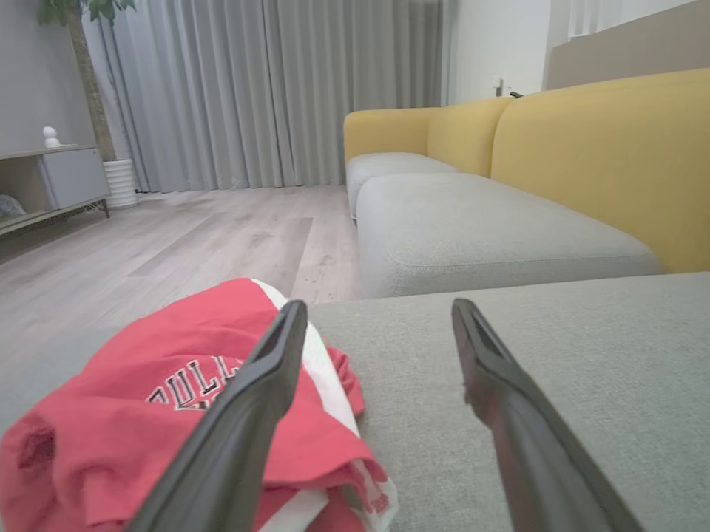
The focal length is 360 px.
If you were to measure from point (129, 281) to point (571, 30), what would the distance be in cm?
213.2

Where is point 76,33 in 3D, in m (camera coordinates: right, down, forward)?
(-1.847, -1.546, 2.466)

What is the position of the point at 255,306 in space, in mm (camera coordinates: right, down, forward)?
(-78, 32, 290)

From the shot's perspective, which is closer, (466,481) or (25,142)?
(466,481)

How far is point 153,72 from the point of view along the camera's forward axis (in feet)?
10.271

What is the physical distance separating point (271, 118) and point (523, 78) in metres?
2.219

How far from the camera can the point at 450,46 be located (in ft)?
9.547

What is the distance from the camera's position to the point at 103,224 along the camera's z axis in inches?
93.79

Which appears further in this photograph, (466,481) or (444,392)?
(444,392)

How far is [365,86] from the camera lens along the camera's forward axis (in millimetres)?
3254

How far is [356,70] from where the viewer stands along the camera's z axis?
320.7 centimetres

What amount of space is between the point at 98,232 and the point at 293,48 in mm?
2134

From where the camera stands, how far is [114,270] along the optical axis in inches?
62.88

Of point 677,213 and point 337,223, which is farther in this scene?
point 337,223

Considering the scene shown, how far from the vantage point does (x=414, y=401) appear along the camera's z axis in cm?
25.4

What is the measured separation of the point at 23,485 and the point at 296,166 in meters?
3.477

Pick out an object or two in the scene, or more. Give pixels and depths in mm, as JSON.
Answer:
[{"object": "garment", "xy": [110, 422], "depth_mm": 147}]

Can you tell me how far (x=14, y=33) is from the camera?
7.198 feet
